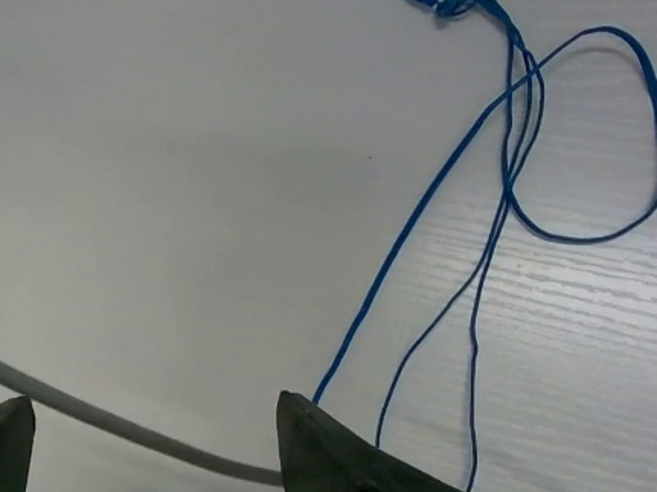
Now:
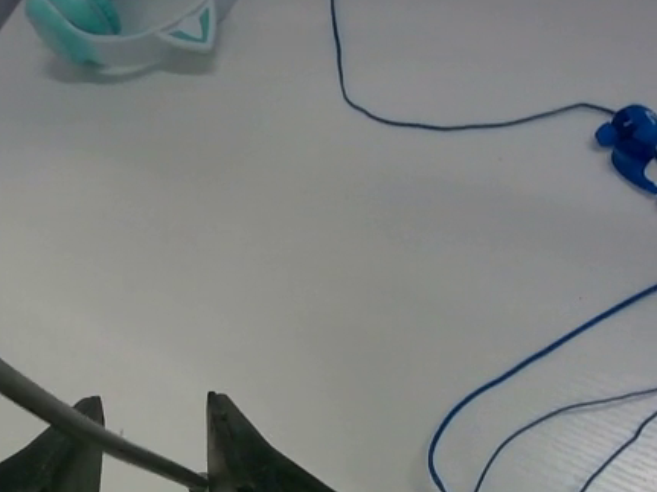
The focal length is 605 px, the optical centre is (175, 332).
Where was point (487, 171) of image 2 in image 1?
[242, 11]
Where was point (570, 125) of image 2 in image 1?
out of view
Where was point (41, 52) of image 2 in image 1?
out of view
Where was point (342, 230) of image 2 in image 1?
[89, 126]
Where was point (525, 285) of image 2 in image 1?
[307, 155]
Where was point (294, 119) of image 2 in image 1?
out of view
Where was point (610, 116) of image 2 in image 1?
out of view
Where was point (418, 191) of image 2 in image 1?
[168, 54]
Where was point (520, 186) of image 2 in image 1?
[283, 24]
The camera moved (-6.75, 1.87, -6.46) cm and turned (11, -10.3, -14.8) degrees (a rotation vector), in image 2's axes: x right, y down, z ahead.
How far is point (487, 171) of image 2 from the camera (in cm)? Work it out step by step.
Match in image 1: (242, 11)
Lens distortion: small
Corrected for the turn = (242, 11) rotated by (-11, 10.3, 14.8) degrees = (409, 175)
Disparity in x = 409 − 487 = -78 px
Pixels from centre = 409 − 175 = 234 px
Depth = (focal length × move right − pixels from centre × move ahead) / disparity = (605 × (-6.75) − 234 × (-6.46)) / (-78) = (-4083.75 − (-1511.64)) / (-78) = -2572.11 / (-78) = 33.0 cm
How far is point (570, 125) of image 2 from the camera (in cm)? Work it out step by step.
Match in image 1: out of view, so can't triangulate
Estimated depth ≈ 31.0 cm
